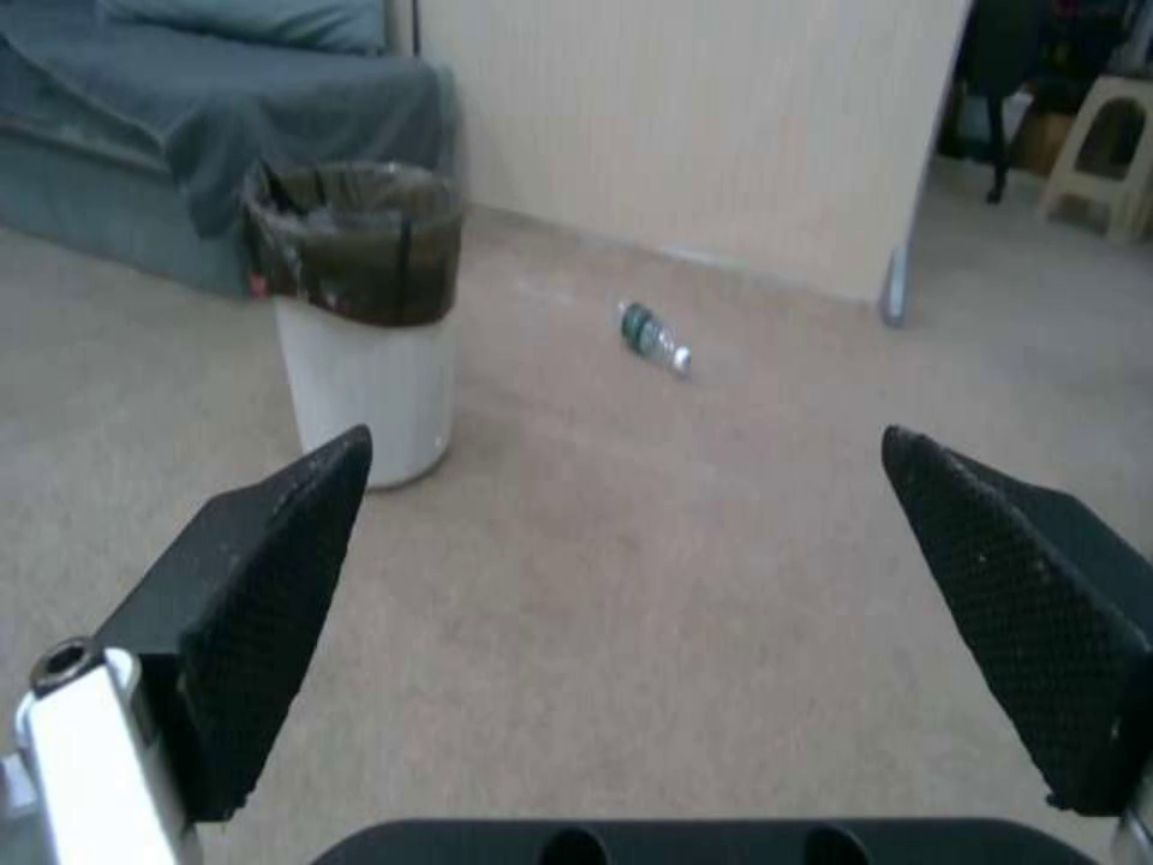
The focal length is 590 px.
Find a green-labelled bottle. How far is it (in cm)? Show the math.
Location: (652, 334)
Edge pixels: (619, 307), (688, 376)
Apparent size = √((688 − 619)² + (376 − 307)²) = 98 px
Real size ≈ 16.6 cm
Distance = focal length × real size / apparent size = 590 × 16.6 / 98 = 99.9 cm
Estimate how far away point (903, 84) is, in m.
1.28
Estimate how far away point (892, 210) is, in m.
1.38
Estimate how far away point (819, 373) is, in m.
1.05
